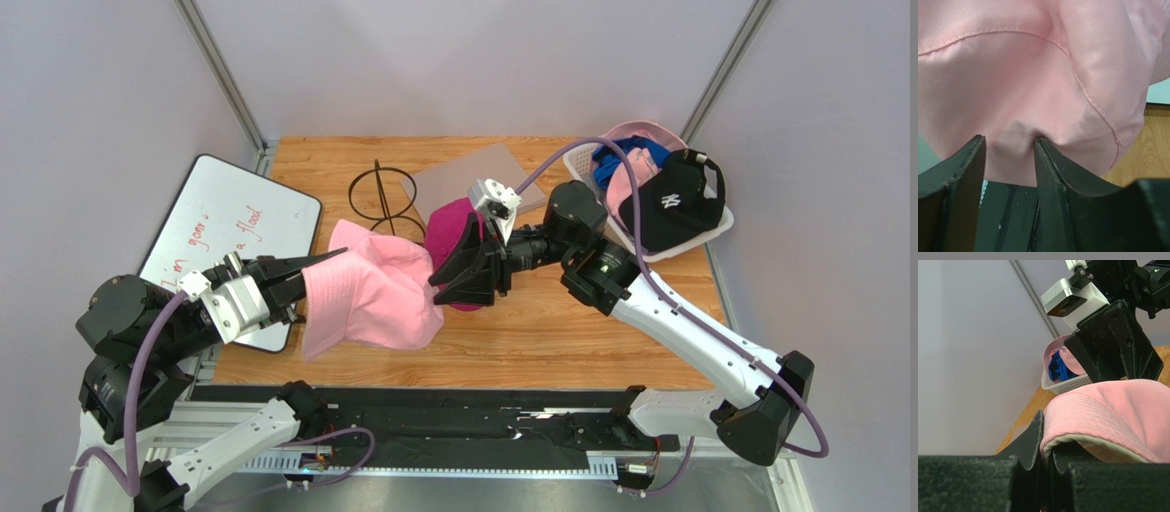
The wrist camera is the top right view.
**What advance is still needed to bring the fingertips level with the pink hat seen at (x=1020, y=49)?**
26 mm

